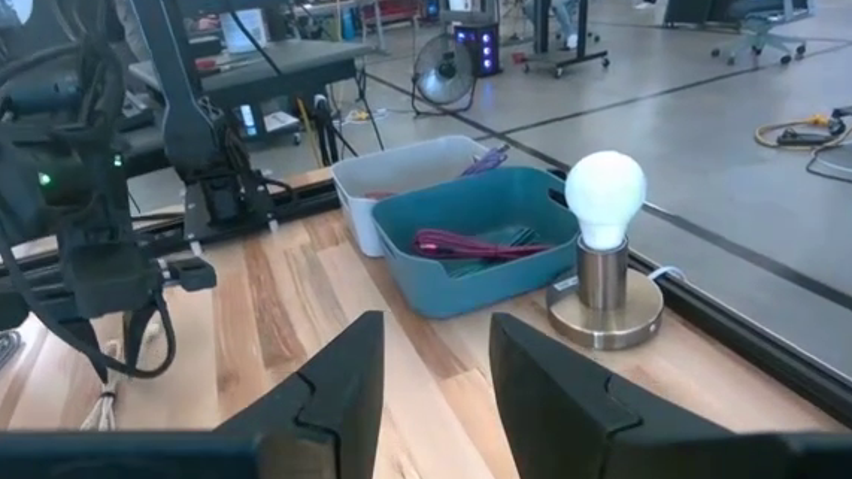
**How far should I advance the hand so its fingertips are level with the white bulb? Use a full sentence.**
The fingertips would draw even with the white bulb after a forward move of 25.8 cm.

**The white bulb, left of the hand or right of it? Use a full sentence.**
Relative to the end effector, the white bulb falls on the right.

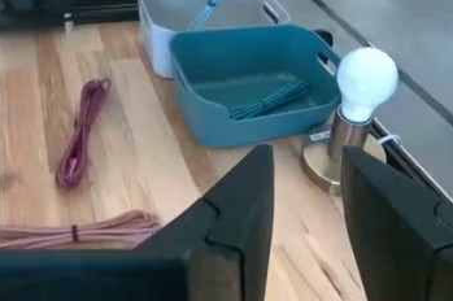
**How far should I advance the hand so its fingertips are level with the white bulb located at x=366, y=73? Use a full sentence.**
The fingertips would draw even with the white bulb located at x=366, y=73 after a forward move of 28.1 cm.

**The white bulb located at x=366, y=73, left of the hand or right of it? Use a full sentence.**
Relative to the end effector, the white bulb located at x=366, y=73 falls on the right.

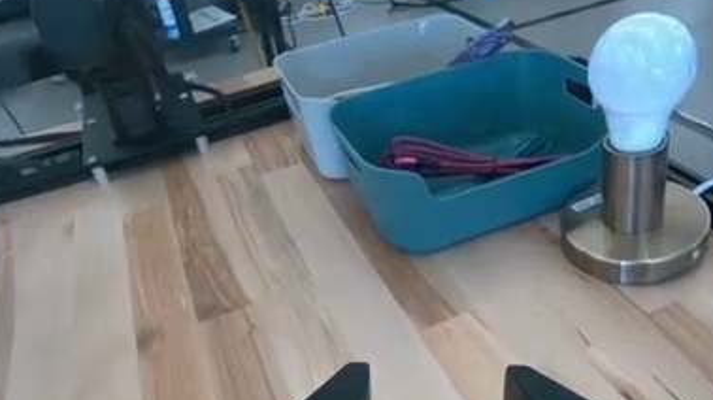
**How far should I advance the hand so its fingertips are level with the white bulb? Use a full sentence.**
The fingertips would draw even with the white bulb after a forward move of 26.1 cm.

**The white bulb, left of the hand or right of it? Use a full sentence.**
Relative to the end effector, the white bulb falls on the right.

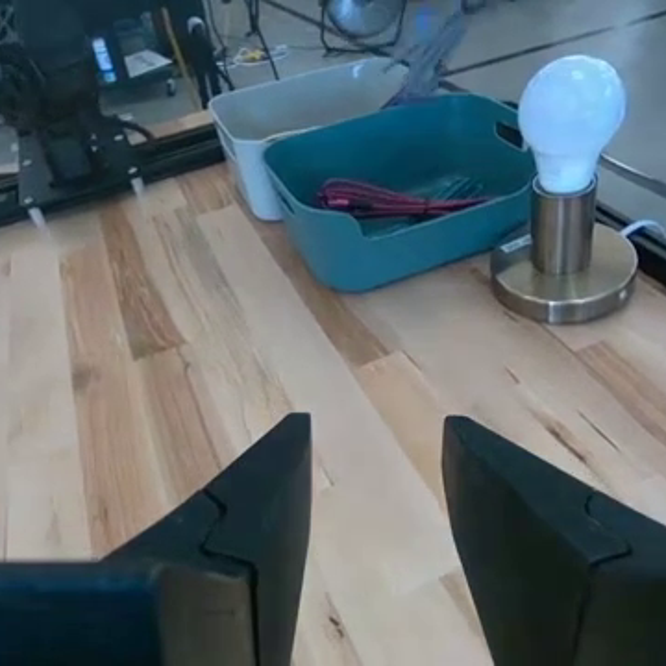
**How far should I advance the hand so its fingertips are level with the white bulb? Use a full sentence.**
The fingertips would draw even with the white bulb after a forward move of 26.2 cm.

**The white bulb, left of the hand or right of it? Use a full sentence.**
Relative to the end effector, the white bulb falls on the right.

